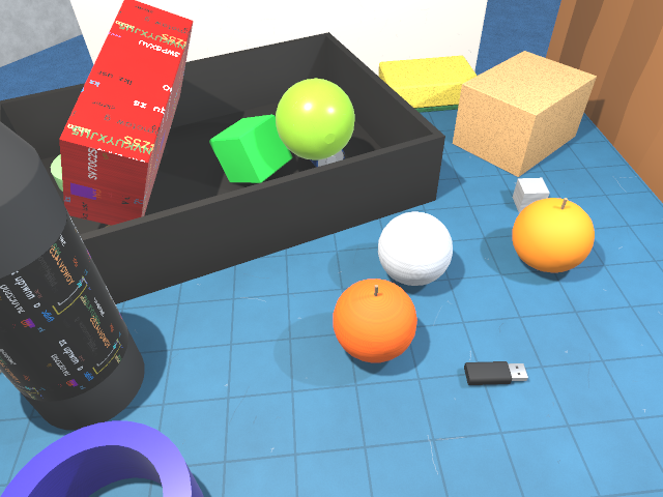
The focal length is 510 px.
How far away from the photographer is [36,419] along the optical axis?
1.177 ft

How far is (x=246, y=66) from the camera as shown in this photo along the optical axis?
610 mm

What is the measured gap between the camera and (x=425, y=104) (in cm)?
62.8

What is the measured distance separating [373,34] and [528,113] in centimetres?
56.5

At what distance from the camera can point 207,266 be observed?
1.464 ft

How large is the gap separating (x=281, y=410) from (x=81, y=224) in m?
0.29

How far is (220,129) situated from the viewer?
0.61m

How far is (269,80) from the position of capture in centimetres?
63.4

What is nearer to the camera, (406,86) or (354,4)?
(406,86)

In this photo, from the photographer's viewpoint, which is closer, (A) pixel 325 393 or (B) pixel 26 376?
(B) pixel 26 376

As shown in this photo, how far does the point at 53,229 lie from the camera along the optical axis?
0.27 m

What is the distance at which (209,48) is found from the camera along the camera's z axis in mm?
961

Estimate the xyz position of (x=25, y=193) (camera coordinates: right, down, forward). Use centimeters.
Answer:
(-14.5, -2.6, 24.3)

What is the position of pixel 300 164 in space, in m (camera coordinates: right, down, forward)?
(-0.033, -0.092, 0.561)

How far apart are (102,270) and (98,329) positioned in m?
0.10

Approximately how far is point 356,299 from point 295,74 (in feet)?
1.27

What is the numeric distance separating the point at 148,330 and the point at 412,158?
0.886ft

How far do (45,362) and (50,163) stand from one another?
35.5 cm

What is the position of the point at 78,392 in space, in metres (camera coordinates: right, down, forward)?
(-0.161, 0.092, 0.325)

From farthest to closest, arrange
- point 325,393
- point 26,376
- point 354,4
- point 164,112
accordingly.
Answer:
point 354,4
point 164,112
point 325,393
point 26,376

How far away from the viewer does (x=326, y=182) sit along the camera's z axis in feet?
1.45

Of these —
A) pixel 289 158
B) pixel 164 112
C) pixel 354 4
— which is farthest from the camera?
pixel 354 4
